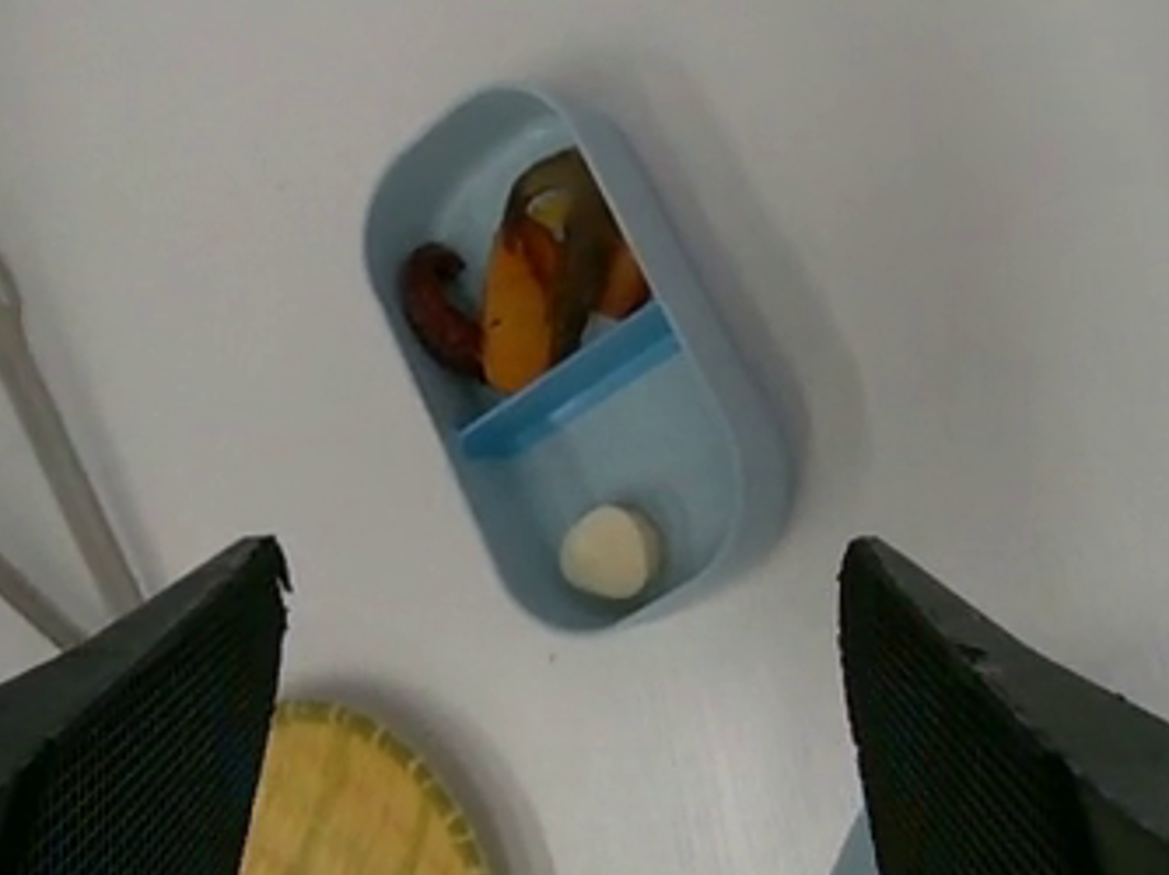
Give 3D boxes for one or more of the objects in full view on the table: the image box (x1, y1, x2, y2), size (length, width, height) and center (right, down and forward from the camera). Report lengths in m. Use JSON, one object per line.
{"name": "blue divided container", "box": [364, 88, 788, 634], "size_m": [0.188, 0.116, 0.043], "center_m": [-0.006, -0.031, 0.476]}

